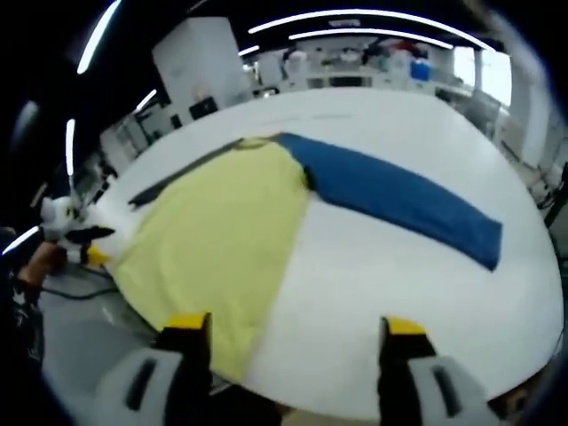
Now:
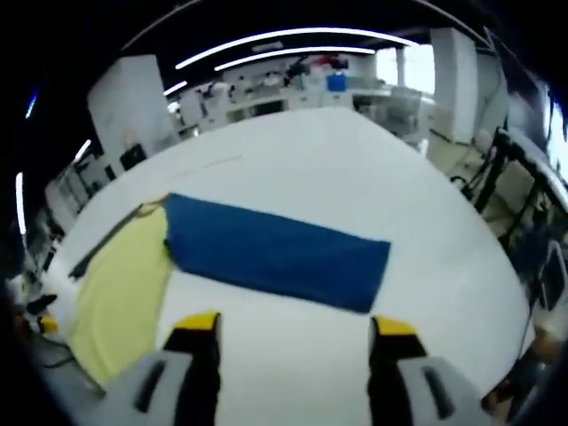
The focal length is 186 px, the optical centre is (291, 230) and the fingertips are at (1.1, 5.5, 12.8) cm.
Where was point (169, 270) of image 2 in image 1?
[306, 199]
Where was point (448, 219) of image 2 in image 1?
[527, 221]
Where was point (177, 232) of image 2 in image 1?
[306, 164]
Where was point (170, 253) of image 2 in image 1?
[309, 181]
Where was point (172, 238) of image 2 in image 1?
[304, 168]
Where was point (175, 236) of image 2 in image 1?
[306, 167]
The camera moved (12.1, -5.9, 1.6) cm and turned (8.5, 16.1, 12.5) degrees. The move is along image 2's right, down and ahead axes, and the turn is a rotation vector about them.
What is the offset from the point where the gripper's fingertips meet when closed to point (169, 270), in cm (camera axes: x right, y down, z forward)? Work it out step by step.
In image 1: (306, 199)
Lens distortion: too large to triangulate
Depth ≈ 21.9 cm
Right of the camera ≈ -17.2 cm
Down from the camera ≈ 5.6 cm
Offset = (right, down, depth) − fingertips = (-17.2, 5.6, 21.9) − (1.1, 5.5, 12.8) = (-18.3, 0.1, 9.1) cm
If I closed now, would that point be between the fingertips? no
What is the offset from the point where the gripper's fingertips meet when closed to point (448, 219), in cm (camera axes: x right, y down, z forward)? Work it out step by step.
In image 1: (527, 221)
Lens distortion: too large to triangulate
Depth ≈ 19.7 cm
Right of the camera ≈ 22.5 cm
Down from the camera ≈ -1.6 cm
Offset = (right, down, depth) − fingertips = (22.5, -1.6, 19.7) − (1.1, 5.5, 12.8) = (21.4, -7.1, 6.9) cm
If I closed now, would that point be between the fingertips? no
